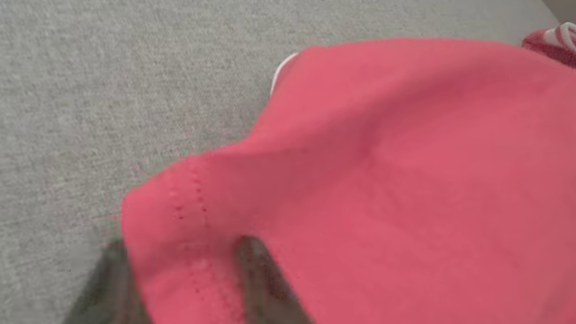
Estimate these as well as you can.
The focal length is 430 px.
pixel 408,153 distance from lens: 146 millimetres.
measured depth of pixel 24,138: 102 millimetres.
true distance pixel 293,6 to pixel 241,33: 42 millimetres.
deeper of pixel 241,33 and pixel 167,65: Pixel 241,33.
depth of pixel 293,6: 208 millimetres.
